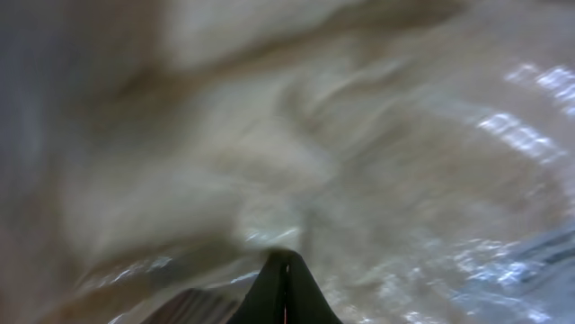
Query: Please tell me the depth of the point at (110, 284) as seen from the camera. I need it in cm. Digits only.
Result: 10.2
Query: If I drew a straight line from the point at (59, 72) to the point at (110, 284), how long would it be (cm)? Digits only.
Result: 7.3
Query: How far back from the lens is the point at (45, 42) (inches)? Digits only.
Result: 3.4
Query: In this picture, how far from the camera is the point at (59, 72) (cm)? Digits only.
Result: 8.9
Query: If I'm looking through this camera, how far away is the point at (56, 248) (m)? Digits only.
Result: 0.099
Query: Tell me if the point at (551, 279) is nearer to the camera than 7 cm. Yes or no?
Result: No
